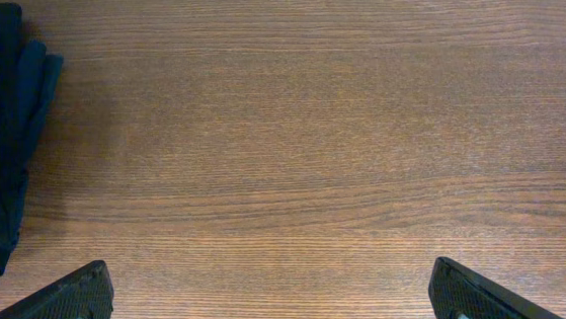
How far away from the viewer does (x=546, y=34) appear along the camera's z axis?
32.1 centimetres

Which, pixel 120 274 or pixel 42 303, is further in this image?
pixel 120 274

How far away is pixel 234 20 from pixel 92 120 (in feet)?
0.558

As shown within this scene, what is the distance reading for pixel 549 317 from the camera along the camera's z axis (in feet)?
0.206

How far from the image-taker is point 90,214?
0.280m

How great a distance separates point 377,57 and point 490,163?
139mm

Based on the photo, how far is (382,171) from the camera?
0.937 feet

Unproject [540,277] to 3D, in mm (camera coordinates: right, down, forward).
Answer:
(201, 93, 259)

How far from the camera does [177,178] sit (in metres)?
0.288

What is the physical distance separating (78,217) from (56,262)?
0.040m

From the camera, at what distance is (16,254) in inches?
10.68

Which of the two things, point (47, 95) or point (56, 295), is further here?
point (47, 95)

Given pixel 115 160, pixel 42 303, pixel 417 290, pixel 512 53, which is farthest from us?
pixel 512 53

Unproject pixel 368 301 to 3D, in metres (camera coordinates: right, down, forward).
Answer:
(0.066, 0.111, 0.257)

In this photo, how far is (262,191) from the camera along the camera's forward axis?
283 millimetres

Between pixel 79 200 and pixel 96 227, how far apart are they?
0.101ft

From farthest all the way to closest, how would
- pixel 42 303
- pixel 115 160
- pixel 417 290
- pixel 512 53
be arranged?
1. pixel 512 53
2. pixel 115 160
3. pixel 417 290
4. pixel 42 303

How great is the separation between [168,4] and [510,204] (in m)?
0.376

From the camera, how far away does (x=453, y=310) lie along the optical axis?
0.085 metres

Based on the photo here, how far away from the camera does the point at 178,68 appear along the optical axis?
0.320 m

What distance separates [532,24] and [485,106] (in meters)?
0.105

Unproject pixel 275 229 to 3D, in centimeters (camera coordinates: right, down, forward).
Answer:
(-0.6, 5.8, 27.3)

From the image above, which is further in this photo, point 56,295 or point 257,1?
point 257,1
